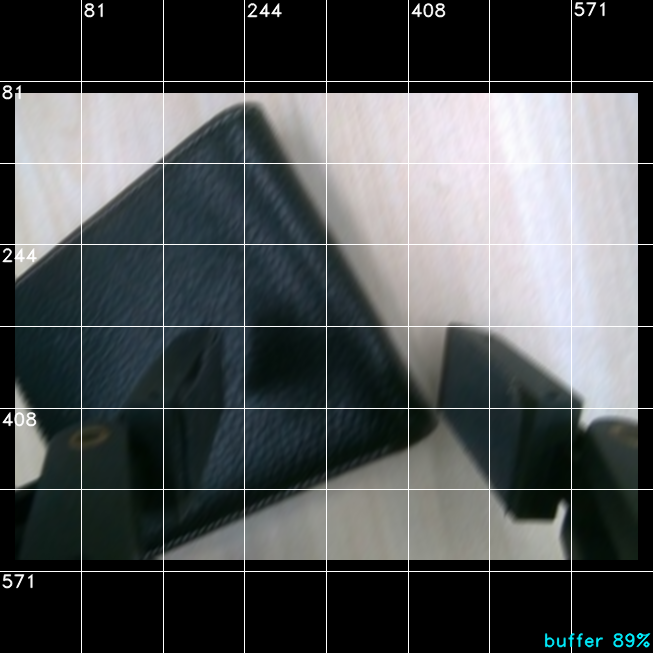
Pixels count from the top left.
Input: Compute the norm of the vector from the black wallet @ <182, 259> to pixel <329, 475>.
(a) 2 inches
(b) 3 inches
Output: (b)
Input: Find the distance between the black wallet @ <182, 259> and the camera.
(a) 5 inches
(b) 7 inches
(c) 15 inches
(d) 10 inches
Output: (a)
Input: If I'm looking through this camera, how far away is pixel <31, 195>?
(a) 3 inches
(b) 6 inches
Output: (b)
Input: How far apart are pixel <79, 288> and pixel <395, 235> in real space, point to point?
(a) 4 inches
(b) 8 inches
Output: (a)
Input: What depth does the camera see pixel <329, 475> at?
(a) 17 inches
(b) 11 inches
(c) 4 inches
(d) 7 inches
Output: (c)
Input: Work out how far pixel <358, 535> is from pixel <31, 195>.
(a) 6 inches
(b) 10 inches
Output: (a)
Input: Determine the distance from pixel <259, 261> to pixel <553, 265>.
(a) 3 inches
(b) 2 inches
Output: (a)
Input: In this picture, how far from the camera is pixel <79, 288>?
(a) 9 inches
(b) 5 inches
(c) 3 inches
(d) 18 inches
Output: (b)
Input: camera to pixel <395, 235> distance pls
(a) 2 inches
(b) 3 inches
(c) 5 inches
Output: (c)
